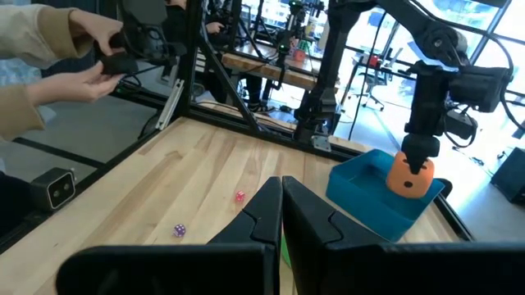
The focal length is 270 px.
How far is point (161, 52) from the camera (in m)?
0.390
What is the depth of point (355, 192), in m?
0.528
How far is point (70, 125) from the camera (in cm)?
215.3
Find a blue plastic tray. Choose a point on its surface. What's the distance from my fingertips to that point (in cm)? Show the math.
Where the fingertips would meet: pixel (286, 190), depth ≈ 10.9 cm
Blue plastic tray: pixel (387, 212), depth ≈ 48.9 cm
Ahead = object depth - fingertip depth = 48.9 - 10.9 = 38.0 cm
Right of the fingertips ≈ 22.3 cm
Down from the fingertips ≈ 10.5 cm
Distance = √(ahead² + right² + down²) = √(38.0² + 22.3² + 10.5²) = 45.3 cm
